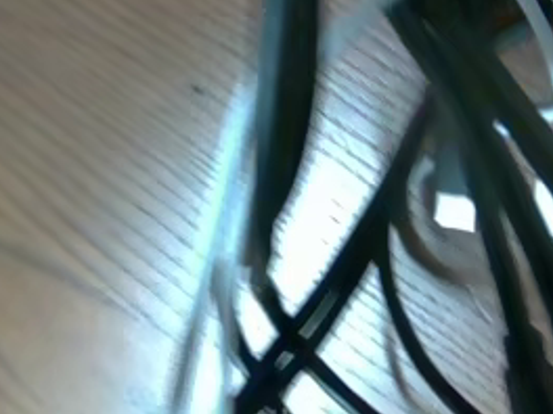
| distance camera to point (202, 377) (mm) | 237 |
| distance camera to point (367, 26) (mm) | 182 |
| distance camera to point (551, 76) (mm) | 169 |
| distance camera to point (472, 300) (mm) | 195 |
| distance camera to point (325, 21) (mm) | 185 |
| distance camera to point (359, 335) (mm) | 211 |
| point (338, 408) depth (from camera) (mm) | 221 |
